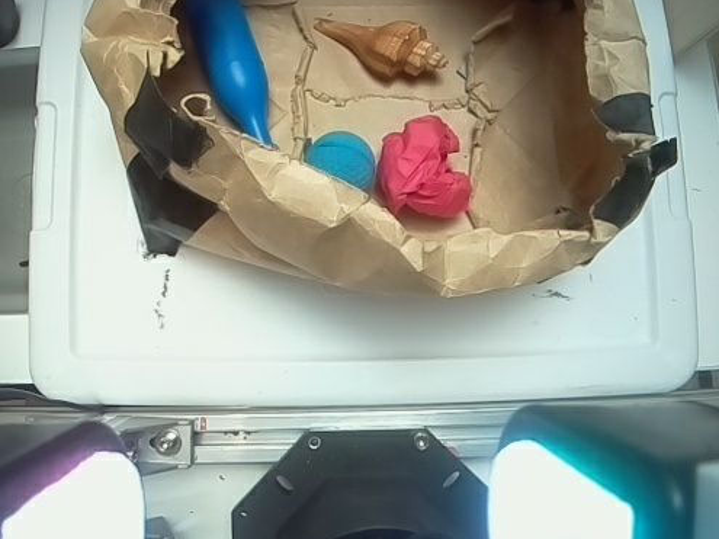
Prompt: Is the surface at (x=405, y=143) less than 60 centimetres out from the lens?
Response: yes

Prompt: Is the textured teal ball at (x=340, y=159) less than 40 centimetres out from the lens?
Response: yes

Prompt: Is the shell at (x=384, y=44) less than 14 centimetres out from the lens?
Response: no

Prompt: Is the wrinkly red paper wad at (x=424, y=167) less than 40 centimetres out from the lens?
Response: yes

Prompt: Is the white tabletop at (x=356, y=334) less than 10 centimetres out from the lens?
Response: no

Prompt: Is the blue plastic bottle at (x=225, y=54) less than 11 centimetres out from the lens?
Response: no

